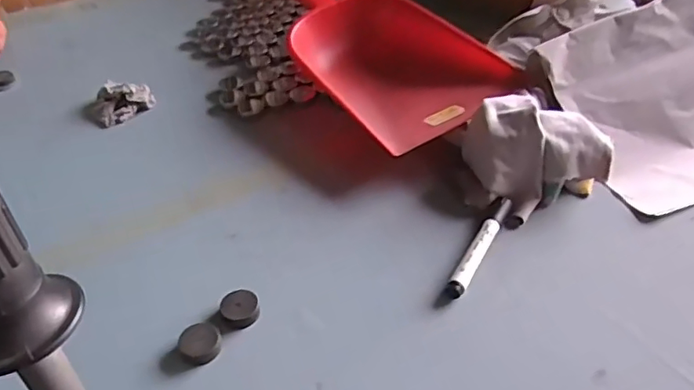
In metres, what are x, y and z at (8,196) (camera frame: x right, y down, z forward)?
(-0.357, 0.001, 0.611)

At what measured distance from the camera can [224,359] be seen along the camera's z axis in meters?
0.476

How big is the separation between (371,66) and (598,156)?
327mm

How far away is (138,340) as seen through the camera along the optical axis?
0.492m

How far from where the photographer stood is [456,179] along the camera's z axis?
2.084 feet

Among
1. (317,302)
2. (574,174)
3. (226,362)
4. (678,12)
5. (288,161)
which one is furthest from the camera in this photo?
(678,12)

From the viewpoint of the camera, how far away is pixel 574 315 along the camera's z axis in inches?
19.46

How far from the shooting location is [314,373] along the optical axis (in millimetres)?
464

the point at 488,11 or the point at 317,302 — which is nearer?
the point at 317,302

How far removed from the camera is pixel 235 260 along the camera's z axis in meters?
0.565

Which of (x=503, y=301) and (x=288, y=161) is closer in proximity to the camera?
(x=503, y=301)

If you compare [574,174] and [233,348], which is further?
[574,174]

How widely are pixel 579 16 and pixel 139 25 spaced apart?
2.268 feet

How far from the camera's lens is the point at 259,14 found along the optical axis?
0.952 meters

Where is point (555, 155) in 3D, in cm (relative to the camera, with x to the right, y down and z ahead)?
(21.6, -4.1, 60.5)

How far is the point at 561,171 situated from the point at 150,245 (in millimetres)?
424

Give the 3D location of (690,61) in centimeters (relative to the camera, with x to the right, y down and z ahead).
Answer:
(42.7, -16.6, 72.9)

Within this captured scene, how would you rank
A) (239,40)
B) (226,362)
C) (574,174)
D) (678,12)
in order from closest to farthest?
(226,362) < (574,174) < (678,12) < (239,40)

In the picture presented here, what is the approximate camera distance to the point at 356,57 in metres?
0.794

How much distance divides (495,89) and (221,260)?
1.325 ft

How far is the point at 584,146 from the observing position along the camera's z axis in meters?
0.607

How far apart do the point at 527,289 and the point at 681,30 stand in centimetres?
46.8

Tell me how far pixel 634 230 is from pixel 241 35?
2.037 feet
